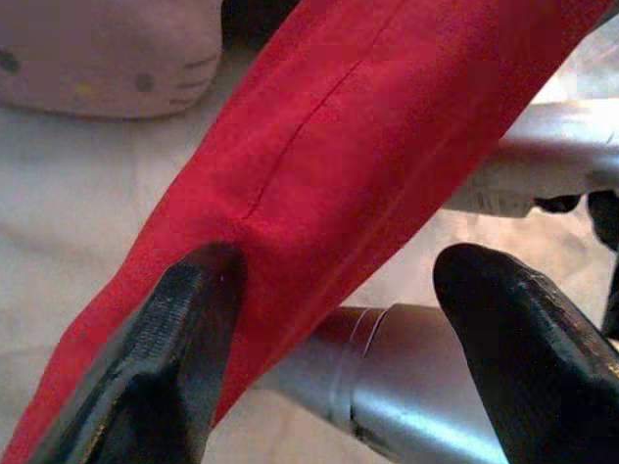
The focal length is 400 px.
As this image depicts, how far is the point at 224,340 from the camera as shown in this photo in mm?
81

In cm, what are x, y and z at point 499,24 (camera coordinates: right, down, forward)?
(4.4, -4.8, 9.2)

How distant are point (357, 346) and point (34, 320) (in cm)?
59.7

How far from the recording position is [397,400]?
200 mm

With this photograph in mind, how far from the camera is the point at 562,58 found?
109 mm

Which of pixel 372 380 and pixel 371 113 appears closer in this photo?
pixel 371 113

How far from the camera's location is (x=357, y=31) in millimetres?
105

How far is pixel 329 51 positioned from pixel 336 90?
0.017 metres

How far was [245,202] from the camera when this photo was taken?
101mm

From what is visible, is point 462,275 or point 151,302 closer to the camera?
point 151,302

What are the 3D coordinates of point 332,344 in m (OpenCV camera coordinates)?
(0.014, 0.067, 0.238)

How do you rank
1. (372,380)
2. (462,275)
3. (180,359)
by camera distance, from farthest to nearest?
(372,380), (462,275), (180,359)

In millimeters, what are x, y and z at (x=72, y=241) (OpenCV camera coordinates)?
(-397, 16, 666)

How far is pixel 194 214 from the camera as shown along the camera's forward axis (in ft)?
0.354

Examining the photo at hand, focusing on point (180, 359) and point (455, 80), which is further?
point (455, 80)

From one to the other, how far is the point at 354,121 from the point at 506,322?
0.054 meters

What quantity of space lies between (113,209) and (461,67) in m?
0.725

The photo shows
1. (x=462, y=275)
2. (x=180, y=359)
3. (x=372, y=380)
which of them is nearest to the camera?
(x=180, y=359)

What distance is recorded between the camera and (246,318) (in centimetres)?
10.2

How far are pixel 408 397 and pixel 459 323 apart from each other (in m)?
0.121

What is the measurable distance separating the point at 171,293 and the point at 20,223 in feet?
2.380

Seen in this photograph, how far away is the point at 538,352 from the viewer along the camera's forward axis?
6.4 cm

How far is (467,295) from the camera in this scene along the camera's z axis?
0.288 feet
